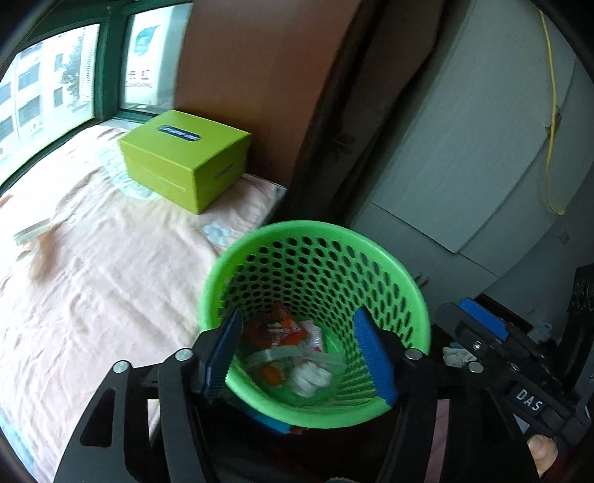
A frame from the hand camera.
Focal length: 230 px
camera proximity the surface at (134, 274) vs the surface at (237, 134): surface at (134, 274)
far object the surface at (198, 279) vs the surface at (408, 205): surface at (408, 205)
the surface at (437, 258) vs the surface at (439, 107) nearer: surface at (439, 107)
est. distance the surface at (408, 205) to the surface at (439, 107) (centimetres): 30.2
